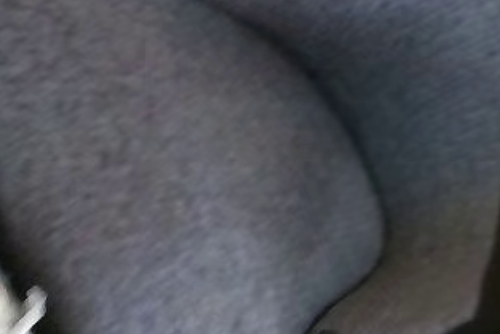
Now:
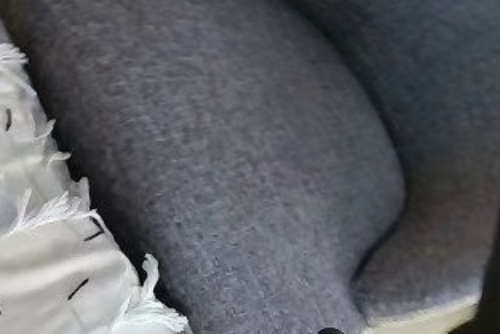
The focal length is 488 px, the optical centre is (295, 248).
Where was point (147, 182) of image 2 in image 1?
[45, 210]
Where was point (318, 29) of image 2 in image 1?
[298, 68]
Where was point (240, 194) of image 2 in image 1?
[163, 231]
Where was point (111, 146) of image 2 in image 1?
[9, 166]
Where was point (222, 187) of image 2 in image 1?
[141, 222]
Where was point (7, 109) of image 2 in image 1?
out of view
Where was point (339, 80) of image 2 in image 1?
[315, 121]
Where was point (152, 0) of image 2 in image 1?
[91, 15]
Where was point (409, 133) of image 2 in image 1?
[391, 181]
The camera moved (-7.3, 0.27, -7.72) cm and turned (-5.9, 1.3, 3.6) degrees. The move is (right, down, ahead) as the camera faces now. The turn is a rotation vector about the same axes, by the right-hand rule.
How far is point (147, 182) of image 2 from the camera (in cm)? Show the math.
Same point in image 1: (45, 210)
Lens distortion: small
Without the rotation = (45, 210) rotated by (5.9, -1.3, -3.6) degrees = (24, 175)
Shift in x = 24 − 147 = -123 px
Pixels from centre = 24 − 295 = -271 px
Depth = (focal length × move right − pixels from centre × move ahead) ÷ shift = (488 × (-7.3) − (-271) × (-7.72)) ÷ (-123) = (-3562.4 − 2092.12) ÷ (-123) = -5654.52 ÷ (-123) = 46.0 cm
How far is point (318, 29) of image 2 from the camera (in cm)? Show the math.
Same point in image 1: (298, 68)
Lens distortion: small
Without the rotation = (298, 68) rotated by (5.9, -1.3, -3.6) degrees = (273, 9)
Shift in x = 273 − 318 = -45 px
Pixels from centre = 273 − 295 = -22 px
Depth = (focal length × move right − pixels from centre × move ahead) ÷ shift = (488 × (-7.3) − (-22) × (-7.72)) ÷ (-45) = (-3562.4 − 169.84) ÷ (-45) = -3732.24 ÷ (-45) = 82.9 cm
